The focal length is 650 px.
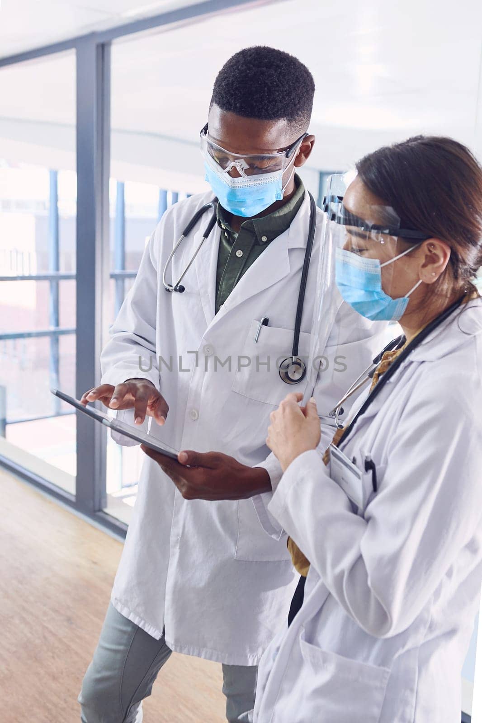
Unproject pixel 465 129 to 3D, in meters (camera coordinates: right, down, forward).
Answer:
(0.68, -0.70, 1.95)

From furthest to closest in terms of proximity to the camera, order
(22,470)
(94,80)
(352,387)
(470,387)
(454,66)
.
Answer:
(22,470)
(94,80)
(454,66)
(352,387)
(470,387)

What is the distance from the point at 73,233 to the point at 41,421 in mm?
2509

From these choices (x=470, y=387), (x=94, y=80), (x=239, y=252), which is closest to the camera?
(x=470, y=387)

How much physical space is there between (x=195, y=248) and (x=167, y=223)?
132 mm

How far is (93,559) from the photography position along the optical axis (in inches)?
111

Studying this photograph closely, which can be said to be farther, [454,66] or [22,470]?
[22,470]

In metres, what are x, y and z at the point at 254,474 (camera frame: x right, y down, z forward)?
(0.02, 0.19, 1.10)

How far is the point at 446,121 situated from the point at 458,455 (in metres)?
1.65

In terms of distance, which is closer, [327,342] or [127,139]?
[327,342]

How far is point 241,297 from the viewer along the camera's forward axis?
53.1 inches

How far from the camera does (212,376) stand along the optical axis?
136 cm

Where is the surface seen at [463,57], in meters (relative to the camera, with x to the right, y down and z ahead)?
(0.70, -0.96, 2.04)

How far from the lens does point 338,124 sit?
2826 millimetres

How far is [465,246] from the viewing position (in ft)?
2.88

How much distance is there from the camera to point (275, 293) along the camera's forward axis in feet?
4.49

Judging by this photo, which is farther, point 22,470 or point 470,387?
point 22,470

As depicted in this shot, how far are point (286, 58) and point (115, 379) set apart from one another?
2.47 ft

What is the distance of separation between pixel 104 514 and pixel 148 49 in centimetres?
212

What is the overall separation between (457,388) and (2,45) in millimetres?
3154

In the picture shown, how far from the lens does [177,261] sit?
1.49 meters

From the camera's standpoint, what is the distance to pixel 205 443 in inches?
53.8

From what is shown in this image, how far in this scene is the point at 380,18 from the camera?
2049 millimetres
